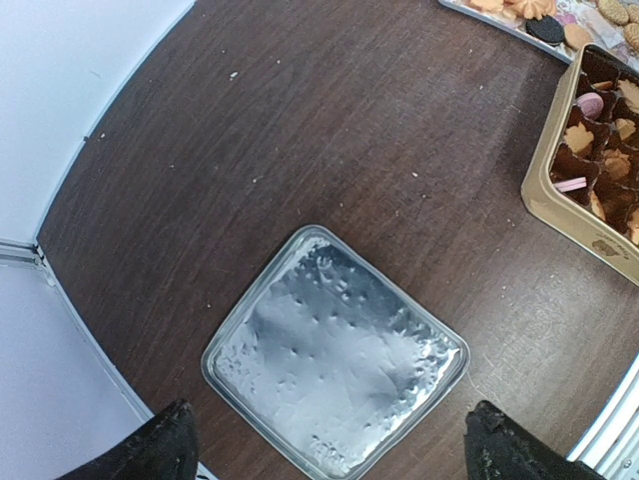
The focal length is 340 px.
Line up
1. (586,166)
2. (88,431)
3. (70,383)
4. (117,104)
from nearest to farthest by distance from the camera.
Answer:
(586,166) < (88,431) < (70,383) < (117,104)

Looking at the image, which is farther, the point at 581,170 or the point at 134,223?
the point at 134,223

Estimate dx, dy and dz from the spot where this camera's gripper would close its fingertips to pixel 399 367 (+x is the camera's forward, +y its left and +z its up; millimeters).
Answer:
(176, -59, -46)

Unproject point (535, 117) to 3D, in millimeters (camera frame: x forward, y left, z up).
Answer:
(271, -204, 131)

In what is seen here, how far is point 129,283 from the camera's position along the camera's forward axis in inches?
13.34

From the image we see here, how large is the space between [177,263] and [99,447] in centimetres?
23.0

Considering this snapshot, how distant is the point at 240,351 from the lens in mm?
299

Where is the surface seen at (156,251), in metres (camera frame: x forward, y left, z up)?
(0.335, 0.189, -0.001)

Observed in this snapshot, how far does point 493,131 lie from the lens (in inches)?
10.96

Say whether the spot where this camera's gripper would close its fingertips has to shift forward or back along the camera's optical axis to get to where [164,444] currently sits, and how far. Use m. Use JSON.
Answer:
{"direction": "back", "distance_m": 0.021}

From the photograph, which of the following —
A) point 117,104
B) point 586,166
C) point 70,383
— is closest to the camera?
point 586,166

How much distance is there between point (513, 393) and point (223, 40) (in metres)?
0.505

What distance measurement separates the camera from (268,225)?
0.311 m

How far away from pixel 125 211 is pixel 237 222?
16.1 cm

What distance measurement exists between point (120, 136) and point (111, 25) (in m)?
0.168

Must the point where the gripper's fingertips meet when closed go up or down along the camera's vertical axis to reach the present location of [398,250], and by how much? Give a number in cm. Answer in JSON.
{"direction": "up", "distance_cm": 5.3}

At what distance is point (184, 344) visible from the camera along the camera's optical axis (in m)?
0.315

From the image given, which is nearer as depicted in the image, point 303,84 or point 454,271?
point 454,271

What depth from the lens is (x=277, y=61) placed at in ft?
1.098

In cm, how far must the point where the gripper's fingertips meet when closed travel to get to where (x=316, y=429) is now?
21.4

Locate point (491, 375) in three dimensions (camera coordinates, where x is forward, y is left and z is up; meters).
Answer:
(0.254, -0.141, -0.108)

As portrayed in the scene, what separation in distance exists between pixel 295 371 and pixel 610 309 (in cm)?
30.3

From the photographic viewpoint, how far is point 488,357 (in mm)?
257

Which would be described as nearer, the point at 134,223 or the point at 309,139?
the point at 309,139

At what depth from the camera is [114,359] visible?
13.13 inches

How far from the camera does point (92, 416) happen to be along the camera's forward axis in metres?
0.293

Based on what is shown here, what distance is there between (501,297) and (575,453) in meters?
0.183
